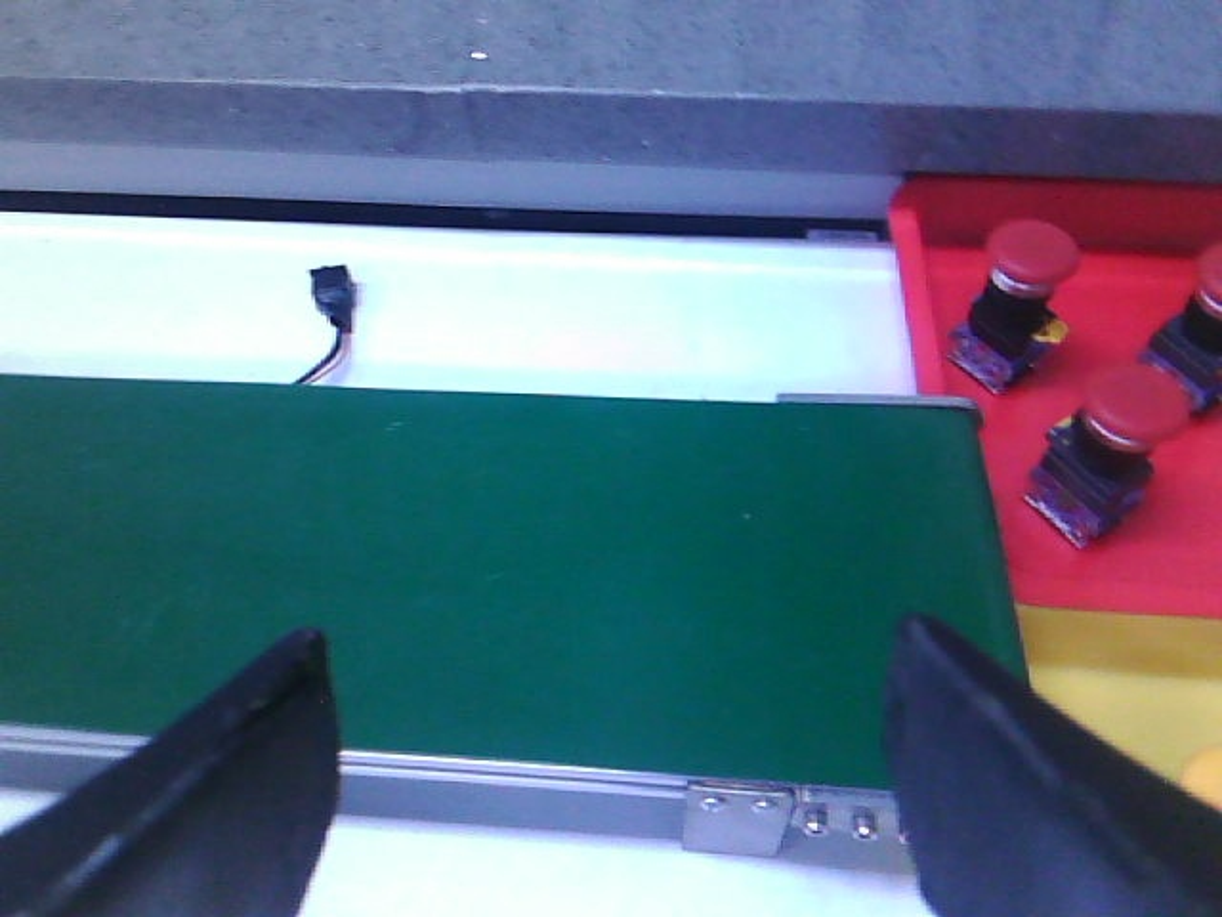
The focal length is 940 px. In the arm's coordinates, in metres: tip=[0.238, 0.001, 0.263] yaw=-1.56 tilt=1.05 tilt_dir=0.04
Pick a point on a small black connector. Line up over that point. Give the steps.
Small black connector: pixel (333, 285)
Going straight down, the gripper lands: below the image
Offset right in the image ≈ -0.160 m
Offset up in the image ≈ 0.332 m
Image right, in the arm's axes = (cos(yaw), sin(yaw)) = (cos(-1.56), sin(-1.56)) = (0.011, -1.000)
Image up, in the arm's axes = (-sin(yaw), cos(yaw)) = (1.000, 0.011)
Move = offset right · image right + offset up · image up = -0.160 · (0.011, -1.000) + 0.332 · (1.000, 0.011) = (0.330, 0.164) m
Target = tip + move = (0.238, 0.001) + (0.330, 0.164) = (0.568, 0.165) m
Distance to move = √(0.330² + 0.164²) = 0.369 m
Lined up already (within 0.02 m)? 0.369 ≥ 0.02, so no
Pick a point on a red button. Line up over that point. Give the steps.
Red button: pixel (1033, 253)
Going straight down, the gripper lands: below the image
Offset right in the image ≈ 0.169 m
Offset up in the image ≈ 0.264 m
Image right, in the arm's axes = (cos(yaw), sin(yaw)) = (cos(-1.56), sin(-1.56)) = (0.011, -1.000)
Image up, in the arm's axes = (-sin(yaw), cos(yaw)) = (1.000, 0.011)
Move = offset right · image right + offset up · image up = 0.169 · (0.011, -1.000) + 0.264 · (1.000, 0.011) = (0.266, -0.166) m
Target = tip + move = (0.238, 0.001) + (0.266, -0.166) = (0.504, -0.165) m
Distance to move = √(0.266² + (-0.166)²) = 0.314 m
Lined up already (within 0.02 m)? 0.314 ≥ 0.02, so no
